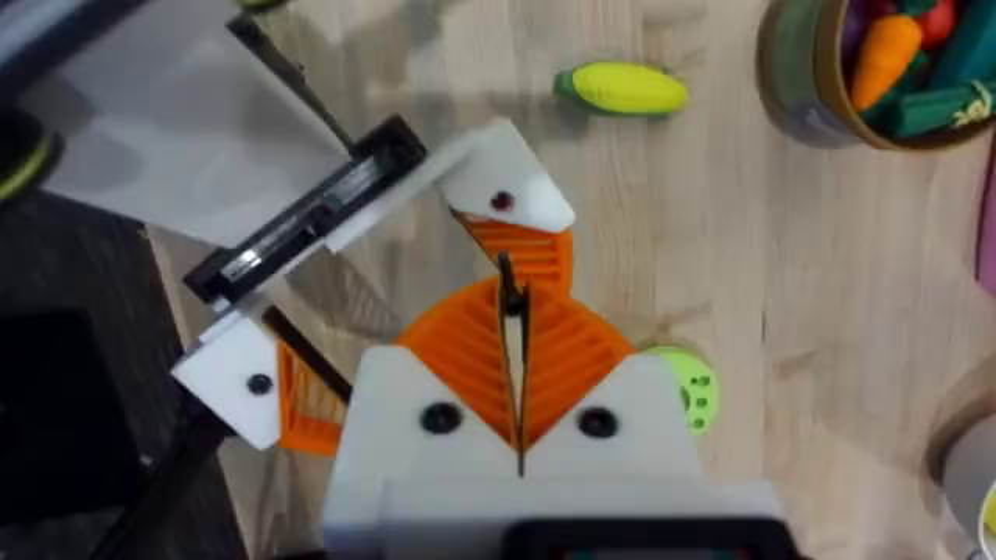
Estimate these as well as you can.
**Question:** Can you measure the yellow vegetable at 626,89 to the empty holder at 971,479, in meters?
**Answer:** 0.440 m

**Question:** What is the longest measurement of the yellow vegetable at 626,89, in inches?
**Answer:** 3.6 in

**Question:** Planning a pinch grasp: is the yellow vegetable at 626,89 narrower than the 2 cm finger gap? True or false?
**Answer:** False

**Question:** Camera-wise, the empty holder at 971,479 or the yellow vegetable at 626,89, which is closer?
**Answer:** The yellow vegetable

